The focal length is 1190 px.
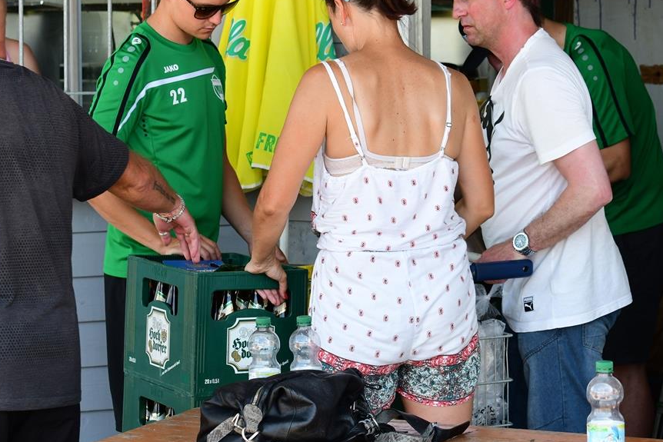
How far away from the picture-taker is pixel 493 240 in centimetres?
376

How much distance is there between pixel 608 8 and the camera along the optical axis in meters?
6.79

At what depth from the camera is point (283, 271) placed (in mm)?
3755

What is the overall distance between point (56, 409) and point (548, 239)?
4.97ft

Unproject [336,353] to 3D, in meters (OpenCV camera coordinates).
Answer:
(0.01, 0.34, 3.04)

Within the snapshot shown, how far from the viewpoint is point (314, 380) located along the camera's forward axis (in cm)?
266

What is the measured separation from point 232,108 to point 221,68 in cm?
59

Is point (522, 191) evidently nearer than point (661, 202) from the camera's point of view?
Yes

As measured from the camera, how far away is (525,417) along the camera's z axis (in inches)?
153

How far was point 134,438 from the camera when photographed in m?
2.82

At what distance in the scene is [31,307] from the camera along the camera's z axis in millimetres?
2861

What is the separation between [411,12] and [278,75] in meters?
1.53

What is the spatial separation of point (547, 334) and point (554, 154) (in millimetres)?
563

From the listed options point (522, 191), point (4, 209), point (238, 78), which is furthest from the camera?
point (238, 78)

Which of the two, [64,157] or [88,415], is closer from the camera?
[64,157]

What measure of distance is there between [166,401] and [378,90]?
142 cm

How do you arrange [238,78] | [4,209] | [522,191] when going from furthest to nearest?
[238,78]
[522,191]
[4,209]

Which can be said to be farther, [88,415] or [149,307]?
[88,415]

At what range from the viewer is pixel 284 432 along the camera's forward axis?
8.48 ft

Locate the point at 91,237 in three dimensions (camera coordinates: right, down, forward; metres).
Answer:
(-0.99, 0.07, 4.86)

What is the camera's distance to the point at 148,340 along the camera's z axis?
157 inches

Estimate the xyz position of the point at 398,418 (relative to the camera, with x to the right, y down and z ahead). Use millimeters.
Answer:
(160, 475, 2854)

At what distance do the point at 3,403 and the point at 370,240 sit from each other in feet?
3.23
